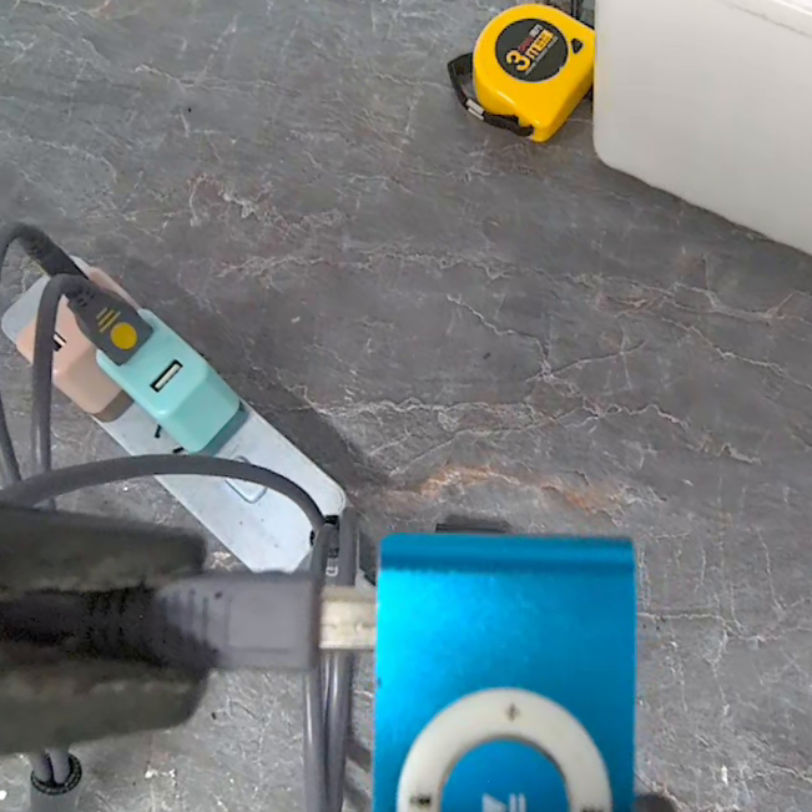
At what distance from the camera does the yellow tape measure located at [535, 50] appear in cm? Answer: 39.8 cm
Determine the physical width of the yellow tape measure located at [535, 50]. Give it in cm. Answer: 5.8 cm
